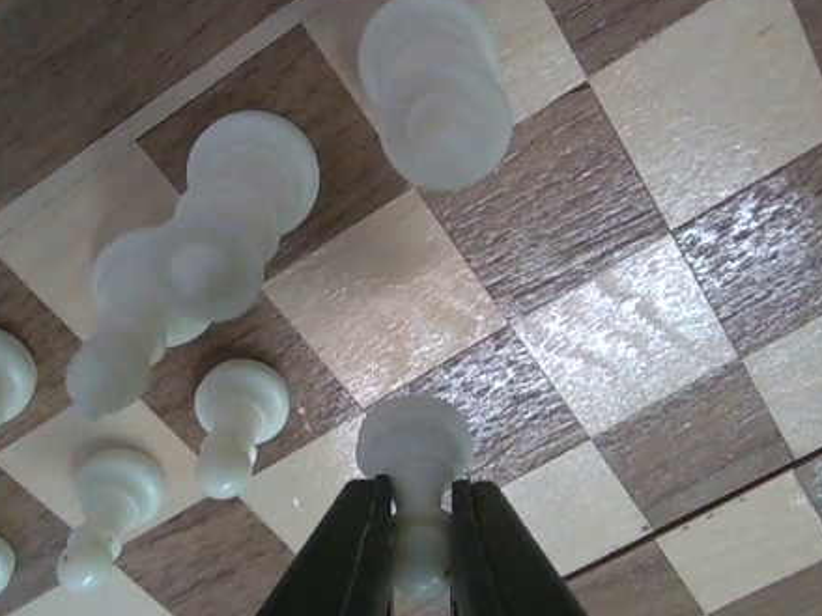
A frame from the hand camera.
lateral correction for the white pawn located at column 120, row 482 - left: 5.3 cm
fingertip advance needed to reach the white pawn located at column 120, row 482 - 2.7 cm
